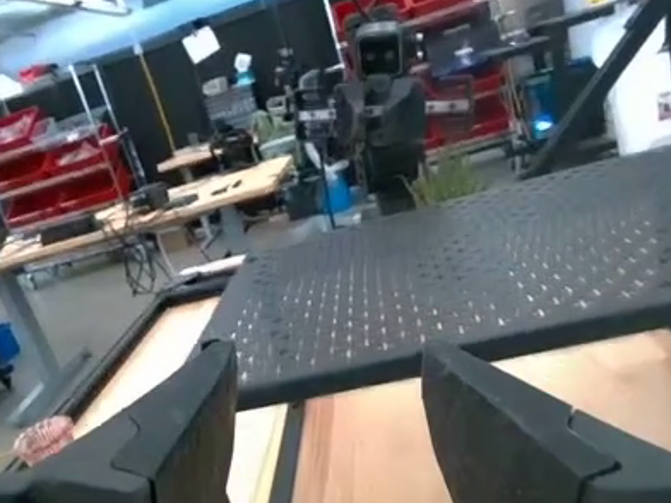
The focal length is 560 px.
The depth of the spot at pixel x=45, y=389 is 2.73 meters.
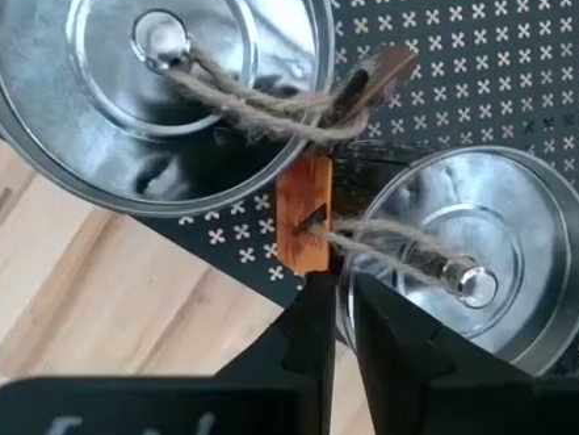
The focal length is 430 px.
The depth of the spot at pixel x=175, y=99 is 0.10 meters.
